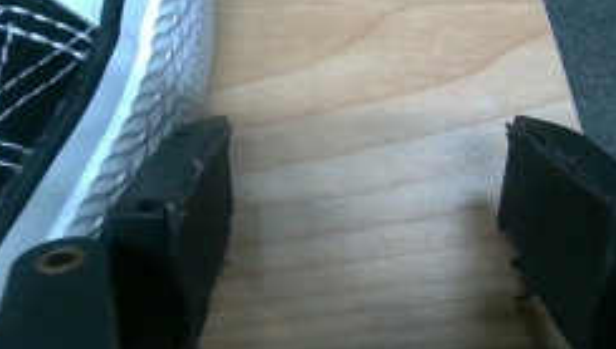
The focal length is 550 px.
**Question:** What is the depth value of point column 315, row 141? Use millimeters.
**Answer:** Its depth is about 120 millimeters.

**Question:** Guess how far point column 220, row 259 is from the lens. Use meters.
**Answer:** Looks like 0.084 meters.

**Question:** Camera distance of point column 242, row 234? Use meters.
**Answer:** The depth is 0.112 meters.

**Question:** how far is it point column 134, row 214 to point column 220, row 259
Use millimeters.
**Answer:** Just about 24 millimeters.

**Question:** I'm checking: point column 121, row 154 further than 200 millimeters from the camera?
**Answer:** no

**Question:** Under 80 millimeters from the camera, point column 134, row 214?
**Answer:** yes

